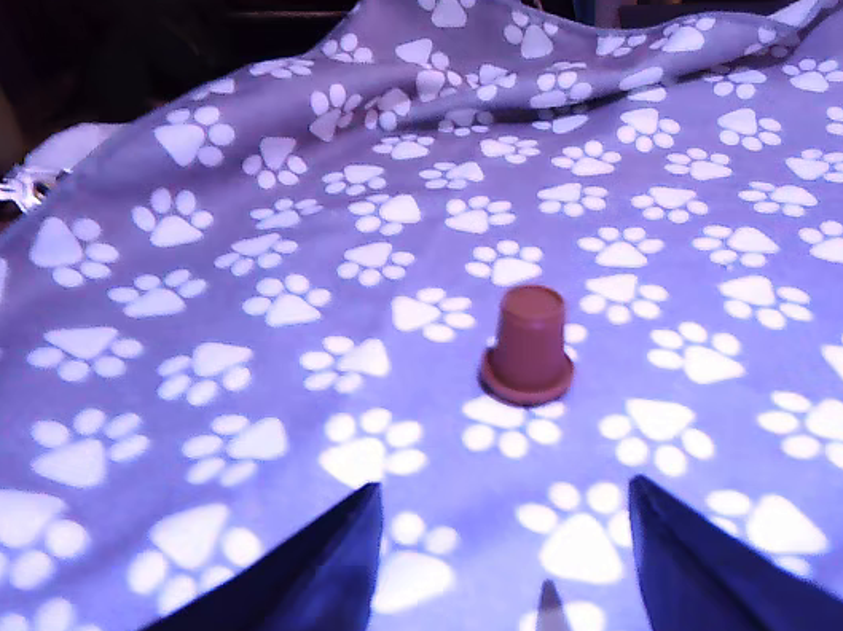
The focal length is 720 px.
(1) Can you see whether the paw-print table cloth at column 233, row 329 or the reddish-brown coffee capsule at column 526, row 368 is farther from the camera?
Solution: the paw-print table cloth
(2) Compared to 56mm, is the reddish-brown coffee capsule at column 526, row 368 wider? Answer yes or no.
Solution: no
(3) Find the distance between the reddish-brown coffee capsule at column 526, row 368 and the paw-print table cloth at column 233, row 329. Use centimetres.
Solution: about 11.5cm
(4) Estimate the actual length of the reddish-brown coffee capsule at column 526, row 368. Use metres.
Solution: about 0.038m
